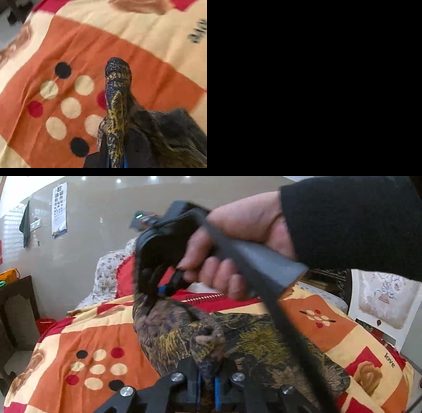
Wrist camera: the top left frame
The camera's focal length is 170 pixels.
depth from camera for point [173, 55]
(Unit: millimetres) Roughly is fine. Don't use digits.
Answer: Two hundred eleven millimetres
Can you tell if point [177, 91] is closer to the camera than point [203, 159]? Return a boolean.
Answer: False
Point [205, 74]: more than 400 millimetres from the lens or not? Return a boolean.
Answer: False
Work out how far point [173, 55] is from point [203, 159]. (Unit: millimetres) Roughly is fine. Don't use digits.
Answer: One hundred thirty-eight millimetres
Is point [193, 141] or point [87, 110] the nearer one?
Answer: Point [193, 141]
